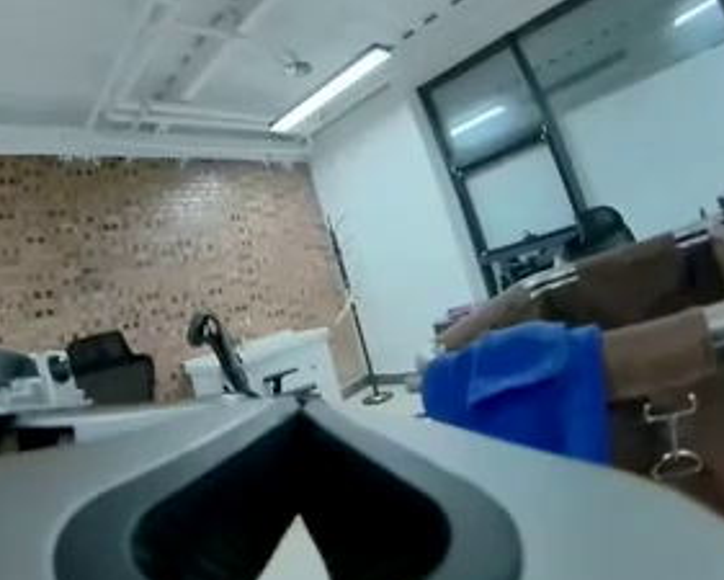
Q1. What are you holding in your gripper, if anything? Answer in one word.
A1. Nothing

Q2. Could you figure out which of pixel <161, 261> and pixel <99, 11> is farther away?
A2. Pixel <161, 261>.

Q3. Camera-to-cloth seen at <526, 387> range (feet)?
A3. 0.8 feet.

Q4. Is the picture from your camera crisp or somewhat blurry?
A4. Somewhat blurry

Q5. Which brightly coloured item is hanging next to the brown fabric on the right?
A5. A blue cloth

